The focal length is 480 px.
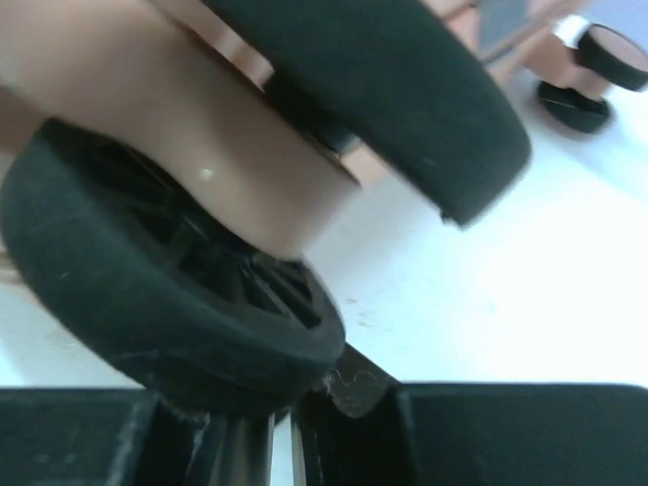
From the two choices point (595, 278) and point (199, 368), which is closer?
point (199, 368)

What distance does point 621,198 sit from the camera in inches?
12.56

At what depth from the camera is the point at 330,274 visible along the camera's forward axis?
0.258 m

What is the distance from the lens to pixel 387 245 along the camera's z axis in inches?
10.75

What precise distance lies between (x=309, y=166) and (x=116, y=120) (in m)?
0.025

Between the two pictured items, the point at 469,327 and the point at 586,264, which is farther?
the point at 586,264

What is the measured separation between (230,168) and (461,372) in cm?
21.7

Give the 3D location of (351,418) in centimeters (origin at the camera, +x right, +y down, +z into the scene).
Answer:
(0.2, 1.6, 4.3)

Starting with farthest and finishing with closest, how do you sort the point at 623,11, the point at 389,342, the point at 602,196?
the point at 623,11 > the point at 602,196 > the point at 389,342

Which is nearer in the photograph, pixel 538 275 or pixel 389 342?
pixel 389 342

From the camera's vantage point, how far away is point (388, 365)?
0.241m

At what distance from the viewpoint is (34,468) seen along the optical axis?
29 mm

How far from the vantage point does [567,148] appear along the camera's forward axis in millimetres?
331

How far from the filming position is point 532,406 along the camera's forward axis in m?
0.034

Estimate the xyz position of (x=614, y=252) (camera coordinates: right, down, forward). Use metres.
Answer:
(0.175, 0.006, 0.298)

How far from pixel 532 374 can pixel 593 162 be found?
0.161 meters

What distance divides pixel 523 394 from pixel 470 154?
27 millimetres

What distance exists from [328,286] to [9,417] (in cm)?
22.5

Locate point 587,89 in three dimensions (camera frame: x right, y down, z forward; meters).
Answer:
(0.174, -0.102, 0.327)

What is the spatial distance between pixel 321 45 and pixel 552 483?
0.131ft

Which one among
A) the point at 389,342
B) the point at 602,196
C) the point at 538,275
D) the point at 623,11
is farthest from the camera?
the point at 623,11

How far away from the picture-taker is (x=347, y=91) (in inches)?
1.89

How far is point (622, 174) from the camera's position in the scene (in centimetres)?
32.9
